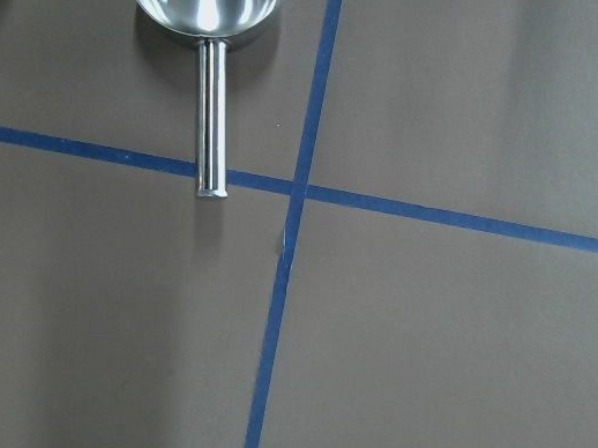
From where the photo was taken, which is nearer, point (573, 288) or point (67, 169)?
point (67, 169)

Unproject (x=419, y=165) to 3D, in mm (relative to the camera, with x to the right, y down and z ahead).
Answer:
(84, -41, 374)

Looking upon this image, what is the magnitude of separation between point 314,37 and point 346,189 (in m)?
0.11

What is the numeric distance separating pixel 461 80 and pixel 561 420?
254 mm

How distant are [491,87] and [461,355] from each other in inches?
7.50

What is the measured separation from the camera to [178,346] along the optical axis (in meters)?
0.36

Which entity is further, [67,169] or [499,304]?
[499,304]

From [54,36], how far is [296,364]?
10.76 inches

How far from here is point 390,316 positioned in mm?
374

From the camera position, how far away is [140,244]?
0.36 metres

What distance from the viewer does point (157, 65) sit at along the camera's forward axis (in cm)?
35.7

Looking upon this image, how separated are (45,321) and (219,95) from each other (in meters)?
0.19

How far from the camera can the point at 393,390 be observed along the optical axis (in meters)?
0.37

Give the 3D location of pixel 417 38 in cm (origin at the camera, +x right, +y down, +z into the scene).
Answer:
(8.3, -13.0, 37.3)

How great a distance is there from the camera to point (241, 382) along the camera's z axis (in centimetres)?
36.5

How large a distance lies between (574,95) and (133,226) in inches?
12.76

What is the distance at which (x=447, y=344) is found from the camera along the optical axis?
0.38 metres

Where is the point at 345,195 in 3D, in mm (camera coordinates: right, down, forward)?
(32, -20, 370)

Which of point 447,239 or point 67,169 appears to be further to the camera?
point 447,239

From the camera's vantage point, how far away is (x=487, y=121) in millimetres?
378

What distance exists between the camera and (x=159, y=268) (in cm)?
35.9
